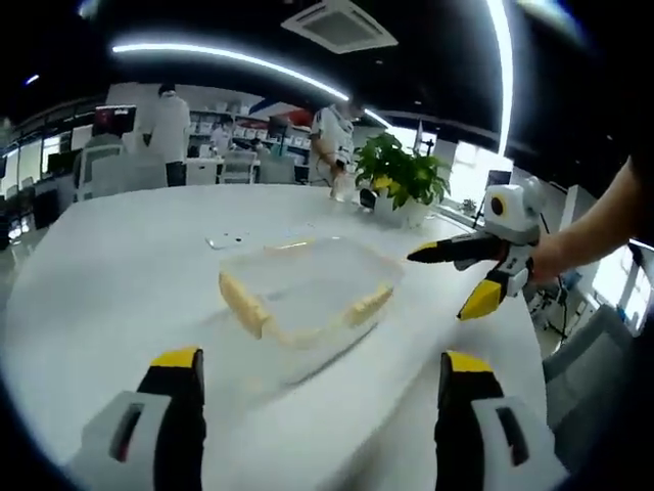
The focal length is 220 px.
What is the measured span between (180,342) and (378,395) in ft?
0.62

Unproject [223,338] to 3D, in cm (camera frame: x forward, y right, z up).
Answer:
(18.1, -9.7, -8.2)

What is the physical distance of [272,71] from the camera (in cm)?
333.0

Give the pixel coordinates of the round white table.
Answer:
[112, 297]

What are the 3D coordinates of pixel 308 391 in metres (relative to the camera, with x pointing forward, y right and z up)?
(0.152, -0.013, -0.114)

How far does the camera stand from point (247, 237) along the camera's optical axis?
398 millimetres

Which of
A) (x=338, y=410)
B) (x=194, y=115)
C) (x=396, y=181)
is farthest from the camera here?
(x=194, y=115)

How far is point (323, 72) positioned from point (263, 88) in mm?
1587

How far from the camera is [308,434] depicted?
116 mm

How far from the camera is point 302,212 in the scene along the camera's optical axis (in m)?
0.66

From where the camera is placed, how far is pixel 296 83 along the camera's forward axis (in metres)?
3.90

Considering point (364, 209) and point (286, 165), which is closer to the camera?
point (364, 209)

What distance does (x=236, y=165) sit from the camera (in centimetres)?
265.2

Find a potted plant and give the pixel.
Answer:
(399,176)

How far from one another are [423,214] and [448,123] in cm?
501.0

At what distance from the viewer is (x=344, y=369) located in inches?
7.08

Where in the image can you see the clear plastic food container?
(304, 288)

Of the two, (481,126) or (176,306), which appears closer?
(176,306)

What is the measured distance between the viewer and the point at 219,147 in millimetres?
4112

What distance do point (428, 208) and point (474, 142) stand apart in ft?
18.13
